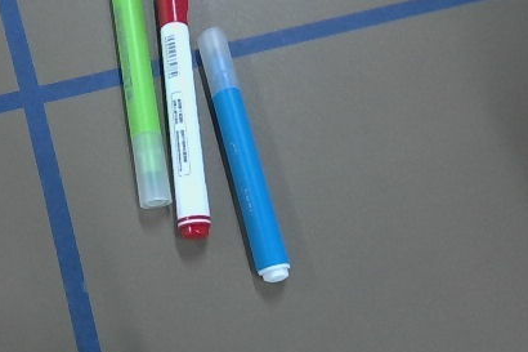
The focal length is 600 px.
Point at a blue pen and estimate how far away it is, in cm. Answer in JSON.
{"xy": [272, 262], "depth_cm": 27.3}
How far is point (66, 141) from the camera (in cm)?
30.1
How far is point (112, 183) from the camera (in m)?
0.296
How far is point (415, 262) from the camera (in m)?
0.290
